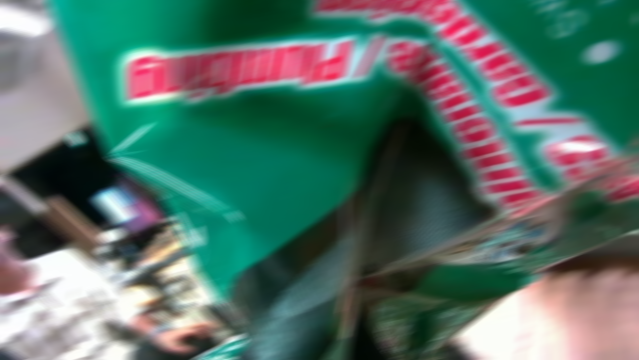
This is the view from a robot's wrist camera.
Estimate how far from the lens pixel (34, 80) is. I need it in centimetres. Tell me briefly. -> Approximately 228 cm.
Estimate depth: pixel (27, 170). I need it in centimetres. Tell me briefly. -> About 211 cm from the camera.
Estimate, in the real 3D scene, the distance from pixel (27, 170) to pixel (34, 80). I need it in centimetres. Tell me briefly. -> About 67 cm apart.
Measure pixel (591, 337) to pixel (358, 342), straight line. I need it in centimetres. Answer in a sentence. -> It's about 45 cm.
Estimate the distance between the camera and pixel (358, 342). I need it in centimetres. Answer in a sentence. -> I'd estimate 6 cm.
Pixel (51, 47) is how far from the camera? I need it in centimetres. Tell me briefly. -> Roughly 232 cm.
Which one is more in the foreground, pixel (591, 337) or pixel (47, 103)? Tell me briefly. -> Pixel (591, 337), it seems.
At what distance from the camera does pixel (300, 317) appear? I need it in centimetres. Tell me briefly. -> Estimated at 7 cm.
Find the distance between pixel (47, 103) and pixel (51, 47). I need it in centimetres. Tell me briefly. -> 41 cm or so.
